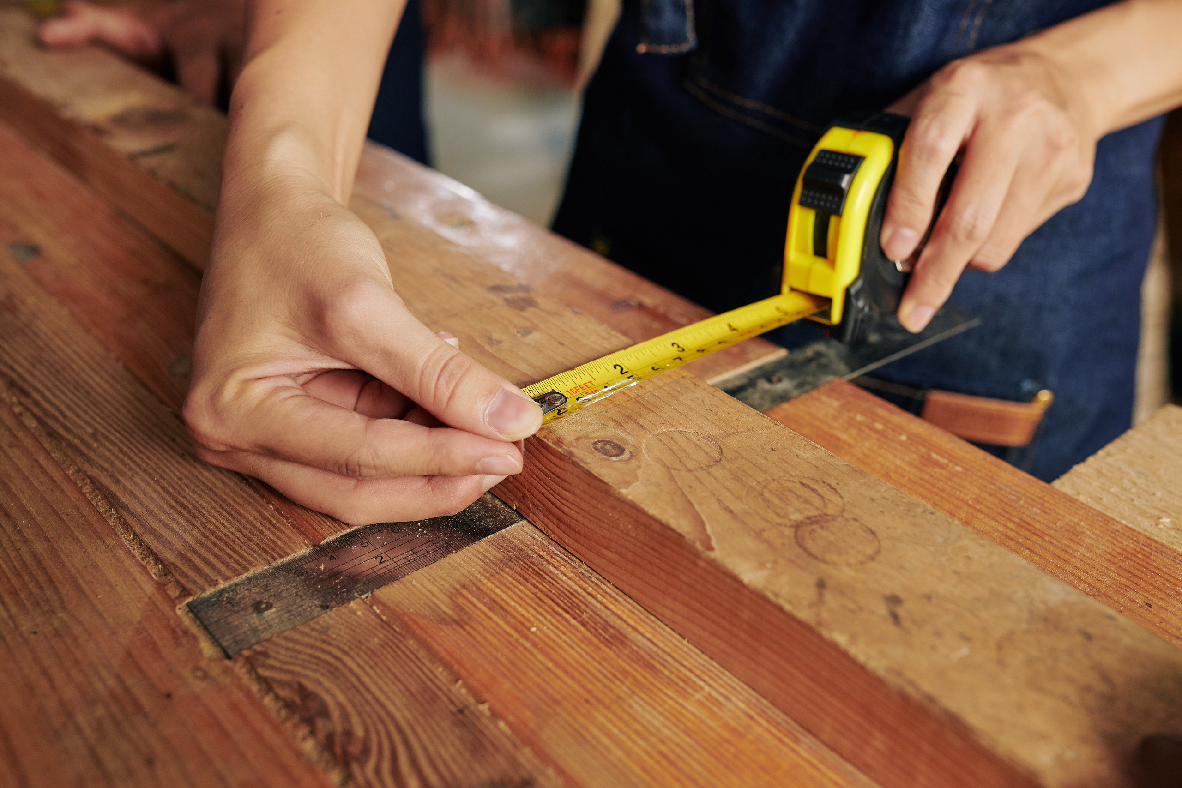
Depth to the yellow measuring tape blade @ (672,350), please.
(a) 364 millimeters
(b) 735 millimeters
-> (a) 364 millimeters
